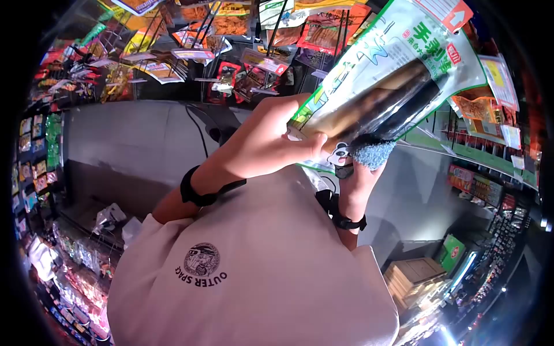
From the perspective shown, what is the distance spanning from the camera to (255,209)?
26.6cm

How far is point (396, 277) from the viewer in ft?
5.491

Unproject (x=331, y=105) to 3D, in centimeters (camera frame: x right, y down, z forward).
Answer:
(4.8, -7.9, 15.9)

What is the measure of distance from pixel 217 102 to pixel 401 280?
2.600 meters

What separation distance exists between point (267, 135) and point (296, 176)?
0.179 metres

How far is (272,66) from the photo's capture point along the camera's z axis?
12.47 inches

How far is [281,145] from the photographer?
171 millimetres

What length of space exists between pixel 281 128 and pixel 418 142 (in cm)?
94.1

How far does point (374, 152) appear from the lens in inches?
7.17

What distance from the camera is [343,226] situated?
1.074 ft

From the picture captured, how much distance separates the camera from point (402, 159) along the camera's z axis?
143.1 cm

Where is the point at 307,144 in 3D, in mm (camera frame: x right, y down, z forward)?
(24, -41, 170)

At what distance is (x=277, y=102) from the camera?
0.502 feet

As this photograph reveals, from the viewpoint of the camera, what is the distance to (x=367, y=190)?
0.251 metres

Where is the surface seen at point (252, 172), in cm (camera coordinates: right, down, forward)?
(-3.2, -1.4, 18.8)
